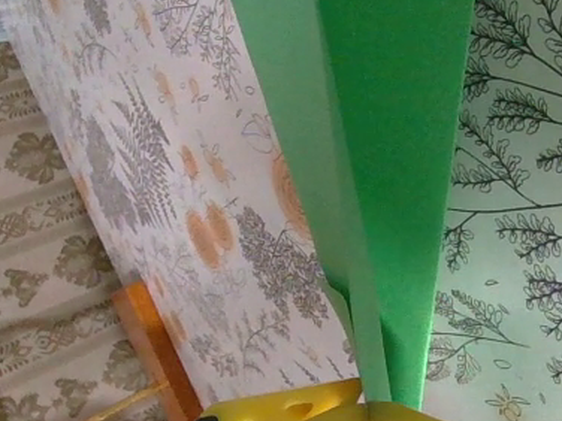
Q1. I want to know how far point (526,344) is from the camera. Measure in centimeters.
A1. 15 cm.

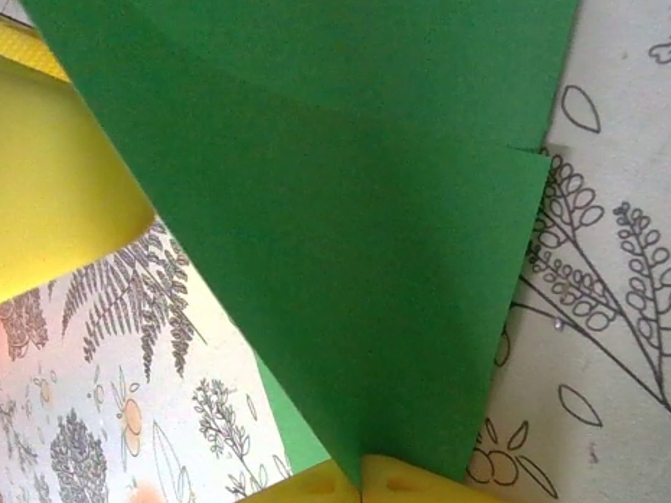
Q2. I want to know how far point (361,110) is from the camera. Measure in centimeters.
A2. 8 cm.

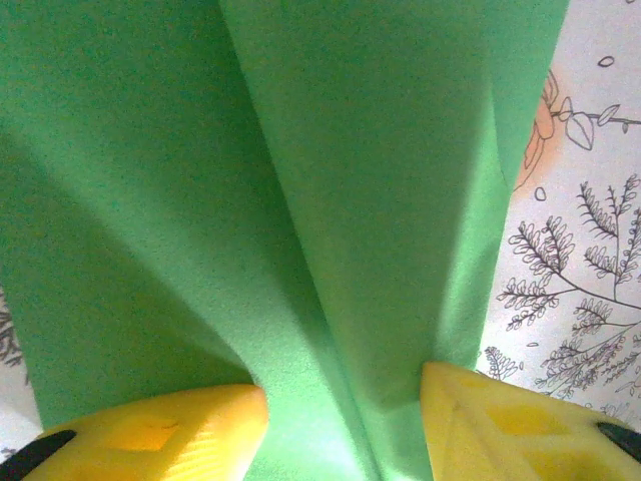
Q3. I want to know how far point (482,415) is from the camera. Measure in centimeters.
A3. 7 cm.

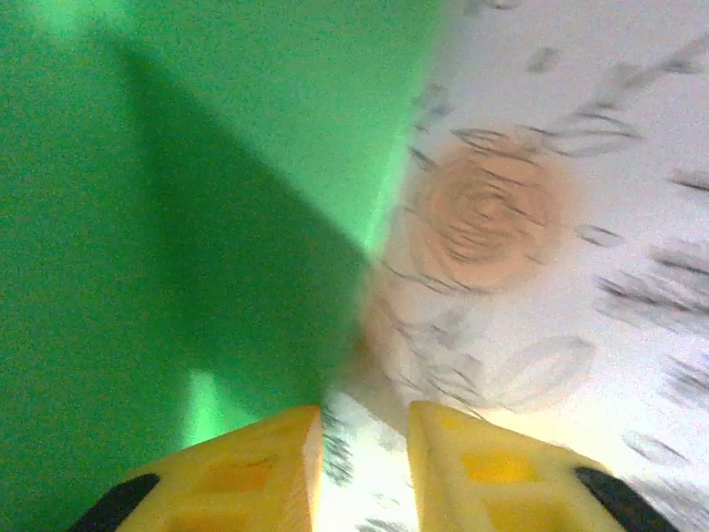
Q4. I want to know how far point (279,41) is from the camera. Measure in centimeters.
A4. 9 cm.

